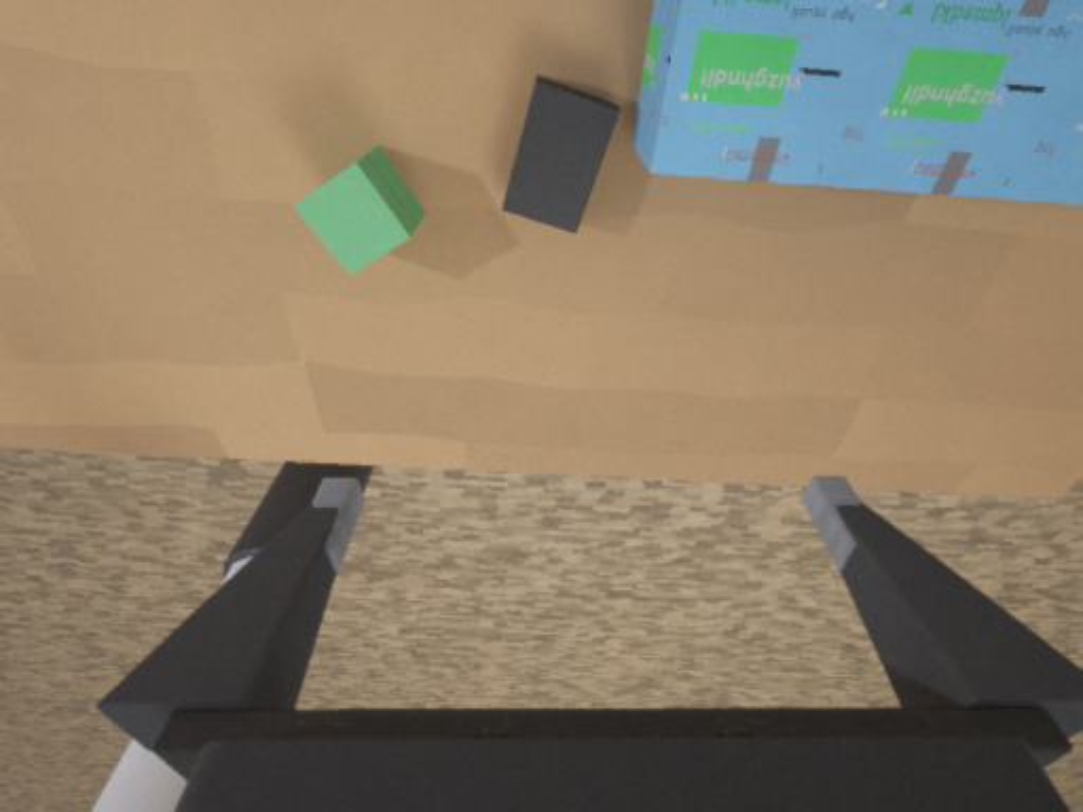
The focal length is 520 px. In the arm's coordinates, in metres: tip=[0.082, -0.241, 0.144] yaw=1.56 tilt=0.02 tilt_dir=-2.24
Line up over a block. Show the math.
Block: pixel (362, 210)
Going straight down, the gripper lands at: (566, 230)
Error right in the picture ≈ -0.099 m
Error up in the picture ≈ 0.016 m
Picture right, in the arm's axes = (cos(yaw), sin(yaw)) = (cos(1.56), sin(1.56)) = (0.011, 1.000)
Picture up, in the arm's axes = (-sin(yaw), cos(yaw)) = (-1.000, 0.011)
Move = error right × picture right + error up × picture up = -0.099 × (0.011, 1.000) + 0.016 × (-1.000, 0.011) = (-0.017, -0.099) m
Goal = tip + move = (0.082, -0.241) + (-0.017, -0.099) = (0.065, -0.340) m
Distance to move = √((-0.017)² + (-0.099)²) = 0.100 m
Lined up already (within 0.02 m)? 0.100 ≥ 0.02, so no
